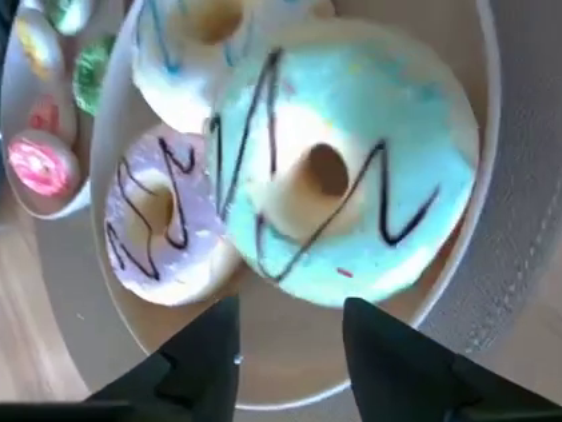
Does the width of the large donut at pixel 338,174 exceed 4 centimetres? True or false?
True.
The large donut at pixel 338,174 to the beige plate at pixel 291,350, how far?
8.8 centimetres.
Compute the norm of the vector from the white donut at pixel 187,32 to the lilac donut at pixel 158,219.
7.8 centimetres.
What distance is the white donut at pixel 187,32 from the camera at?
16.5 centimetres.
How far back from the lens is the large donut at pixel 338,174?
12.8 centimetres.
